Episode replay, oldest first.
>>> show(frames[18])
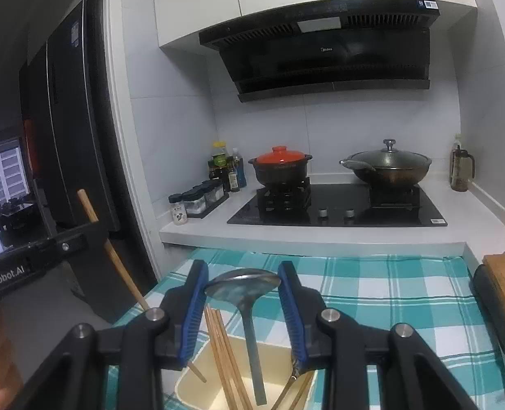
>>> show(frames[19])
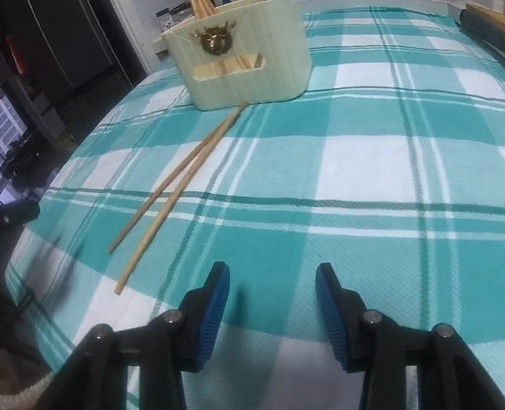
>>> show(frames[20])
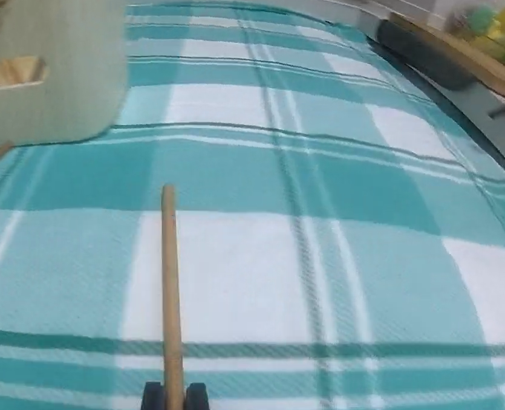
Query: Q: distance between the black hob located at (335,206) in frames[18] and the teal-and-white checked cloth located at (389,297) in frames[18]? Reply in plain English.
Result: The direct distance between the black hob located at (335,206) in frames[18] and the teal-and-white checked cloth located at (389,297) in frames[18] works out to 0.443 meters.
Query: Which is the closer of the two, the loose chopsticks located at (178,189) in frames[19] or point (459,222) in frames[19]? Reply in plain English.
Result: For the loose chopsticks located at (178,189) in frames[19] versus point (459,222) in frames[19], closer to the camera is point (459,222) in frames[19].
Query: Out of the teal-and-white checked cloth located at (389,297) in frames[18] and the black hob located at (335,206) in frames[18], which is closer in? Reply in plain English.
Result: Weighing the teal-and-white checked cloth located at (389,297) in frames[18] against the black hob located at (335,206) in frames[18] for camera distance, the nearer is the teal-and-white checked cloth.
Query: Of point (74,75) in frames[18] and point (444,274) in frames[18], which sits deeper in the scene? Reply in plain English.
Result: Between point (74,75) in frames[18] and point (444,274) in frames[18], the greater distance from the camera belongs to point (74,75) in frames[18].
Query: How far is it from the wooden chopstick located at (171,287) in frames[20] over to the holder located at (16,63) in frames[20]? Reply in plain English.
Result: The Euclidean distance from the wooden chopstick located at (171,287) in frames[20] to the holder located at (16,63) in frames[20] measures 0.170 meters.
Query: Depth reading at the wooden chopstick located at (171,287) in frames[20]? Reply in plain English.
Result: The depth of the wooden chopstick located at (171,287) in frames[20] is 0.151 meters.
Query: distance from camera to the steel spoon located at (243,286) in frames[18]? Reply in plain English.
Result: The camera sees the steel spoon located at (243,286) in frames[18] at a depth of 0.115 meters.
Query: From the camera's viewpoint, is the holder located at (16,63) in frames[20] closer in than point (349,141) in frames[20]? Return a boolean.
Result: True
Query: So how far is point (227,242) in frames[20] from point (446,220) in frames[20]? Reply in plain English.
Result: A string stretched from point (227,242) in frames[20] to point (446,220) in frames[20] would measure 0.154 meters.
